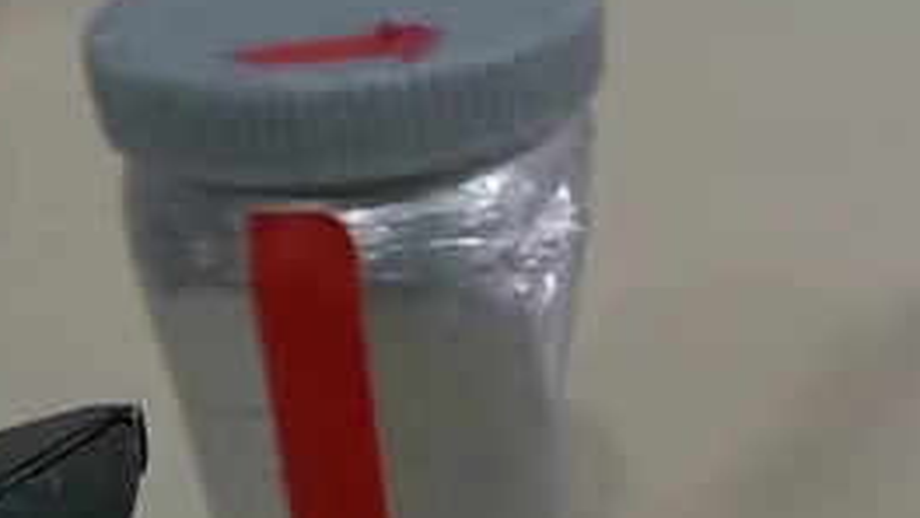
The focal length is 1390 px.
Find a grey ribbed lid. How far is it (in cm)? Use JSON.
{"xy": [508, 1], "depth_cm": 11.4}
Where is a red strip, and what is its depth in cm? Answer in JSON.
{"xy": [299, 250], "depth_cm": 10.8}
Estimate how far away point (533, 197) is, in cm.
11.4
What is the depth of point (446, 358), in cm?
11.3
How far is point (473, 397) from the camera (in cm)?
11.7
